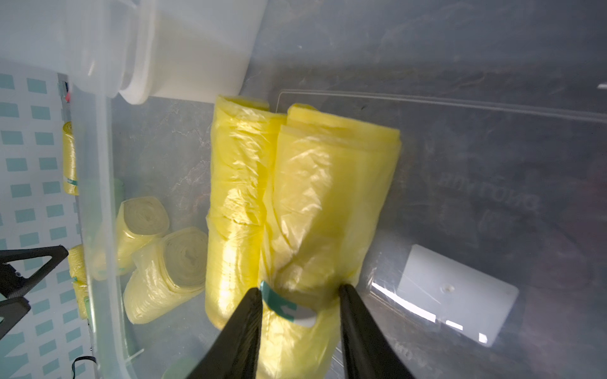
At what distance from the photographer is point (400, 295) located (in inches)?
4.65

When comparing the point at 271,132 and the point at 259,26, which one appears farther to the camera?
the point at 259,26

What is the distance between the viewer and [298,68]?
0.453 feet

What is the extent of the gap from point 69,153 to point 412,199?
20.86 inches

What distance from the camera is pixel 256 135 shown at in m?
0.10

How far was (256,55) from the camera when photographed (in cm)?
15.5

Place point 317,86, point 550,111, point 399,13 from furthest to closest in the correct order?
point 317,86 → point 399,13 → point 550,111

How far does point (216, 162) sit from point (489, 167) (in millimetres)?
131

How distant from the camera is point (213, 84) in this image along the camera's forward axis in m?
0.14

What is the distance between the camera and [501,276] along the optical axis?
9.3 cm

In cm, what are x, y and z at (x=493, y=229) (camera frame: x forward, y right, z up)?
(9.3, 8.5, -1.9)

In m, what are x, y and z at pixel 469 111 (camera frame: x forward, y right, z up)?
(0.093, 0.075, 0.029)

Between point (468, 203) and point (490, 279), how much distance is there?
0.03 meters

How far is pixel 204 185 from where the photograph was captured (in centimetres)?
21.7

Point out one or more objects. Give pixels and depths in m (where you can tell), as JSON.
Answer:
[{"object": "storage box", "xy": [98, 203]}, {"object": "white case", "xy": [197, 49], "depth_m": 0.121}]

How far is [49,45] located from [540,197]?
0.21 metres

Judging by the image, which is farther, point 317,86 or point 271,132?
point 317,86

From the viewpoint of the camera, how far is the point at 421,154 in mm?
105
